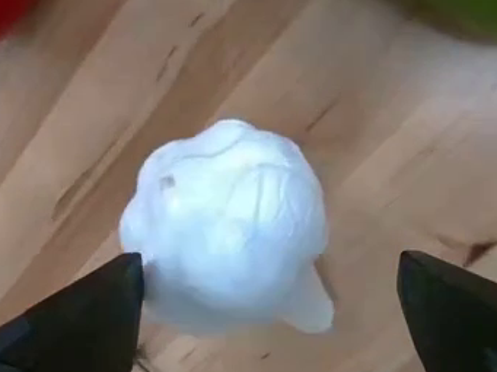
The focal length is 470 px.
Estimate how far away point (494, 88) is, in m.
0.13
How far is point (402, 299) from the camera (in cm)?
10.5
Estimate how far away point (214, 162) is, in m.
0.11
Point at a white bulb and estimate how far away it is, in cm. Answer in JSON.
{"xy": [226, 225], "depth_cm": 10.7}
